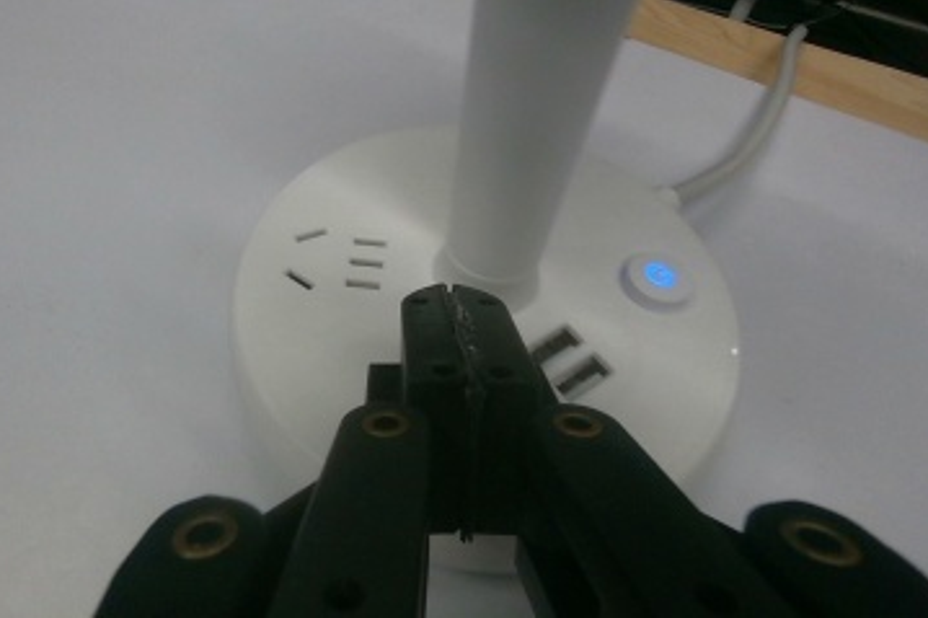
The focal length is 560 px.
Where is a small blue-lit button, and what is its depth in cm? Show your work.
Pixel: (657, 283)
Edge pixels: (621, 281), (691, 281)
Span in pixels = 691 - 621 = 70 px
Physical span ≈ 1.6 cm
Distance from the camera = focal length * physical span / span in pixels = 560 * 1.6 / 70 = 12.8 cm
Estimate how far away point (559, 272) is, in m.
0.13
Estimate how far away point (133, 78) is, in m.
0.22
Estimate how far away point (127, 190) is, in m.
0.19
